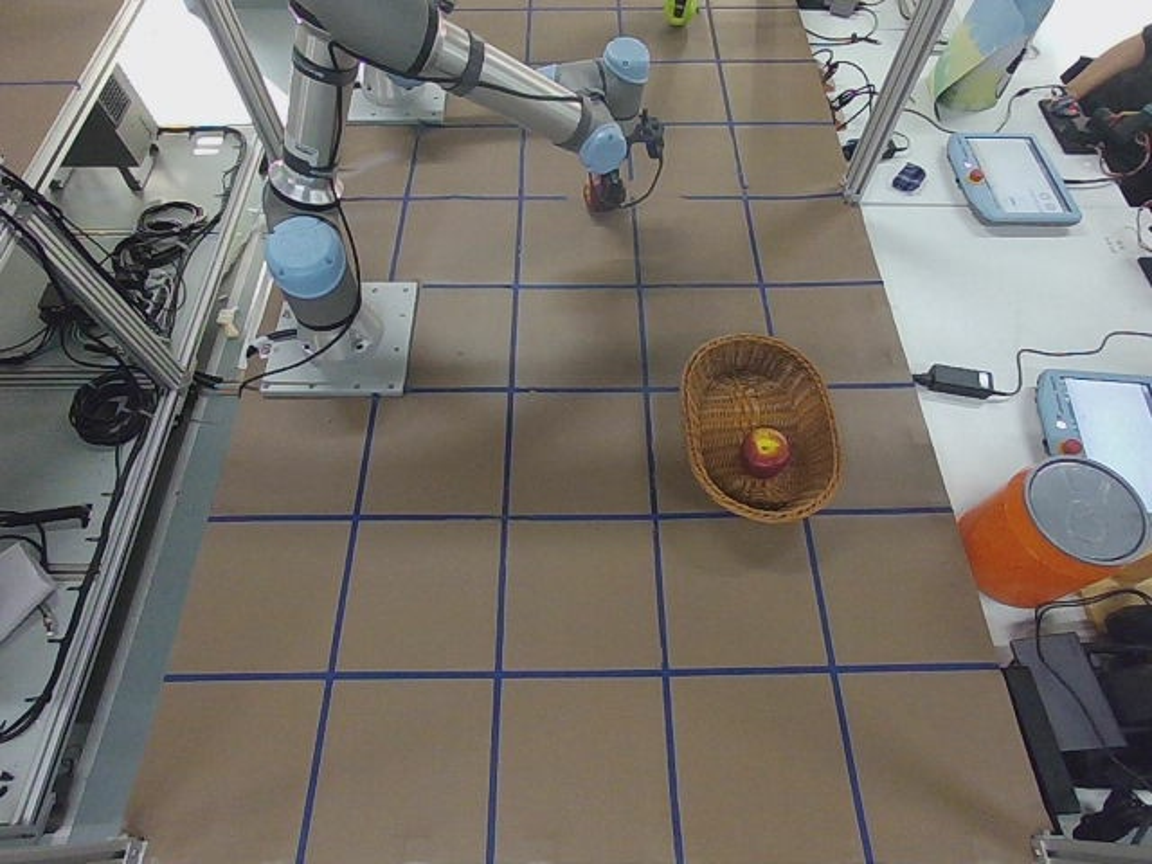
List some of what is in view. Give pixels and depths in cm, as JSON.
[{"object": "dark blue mouse", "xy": [911, 177], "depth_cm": 152.0}, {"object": "aluminium frame post", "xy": [918, 38], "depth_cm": 110.6}, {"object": "grey control box", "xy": [119, 130], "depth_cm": 220.4}, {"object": "coiled black cable", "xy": [108, 409], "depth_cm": 199.1}, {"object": "orange bucket grey lid", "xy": [1052, 531], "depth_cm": 90.9}, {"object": "black power adapter", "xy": [944, 378], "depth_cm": 125.9}]
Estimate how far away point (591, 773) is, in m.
0.884
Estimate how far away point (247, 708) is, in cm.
92.6
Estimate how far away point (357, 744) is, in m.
0.903
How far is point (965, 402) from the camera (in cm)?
125.3
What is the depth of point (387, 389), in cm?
117.9
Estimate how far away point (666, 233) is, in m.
1.369
